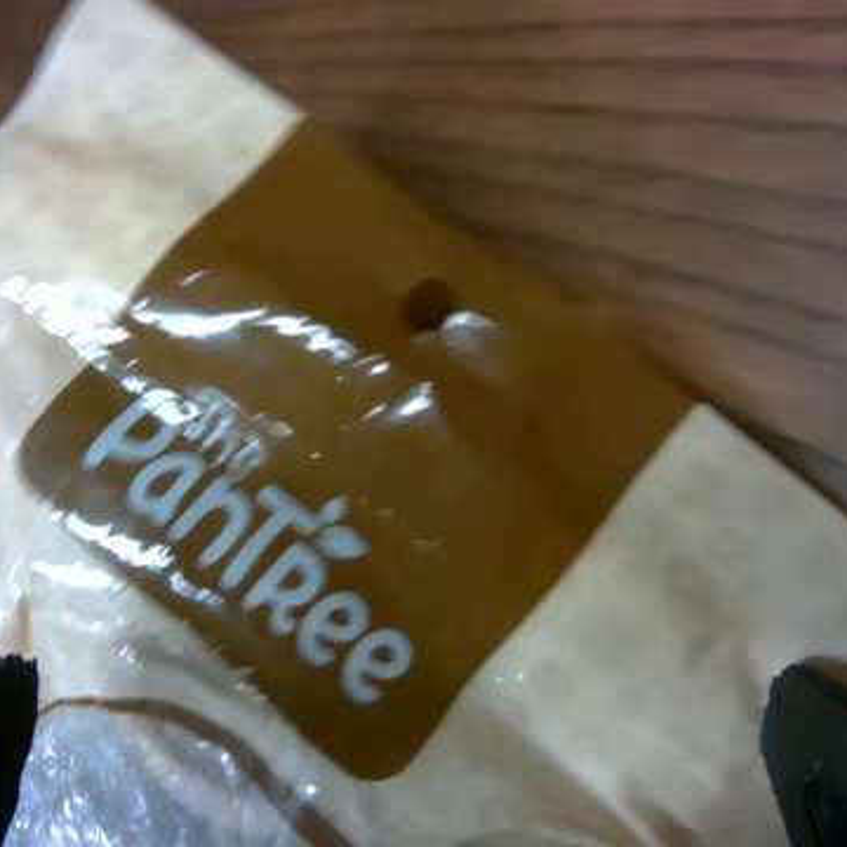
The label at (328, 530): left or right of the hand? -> Left, judging by the image.
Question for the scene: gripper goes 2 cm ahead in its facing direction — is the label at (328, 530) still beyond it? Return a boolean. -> true
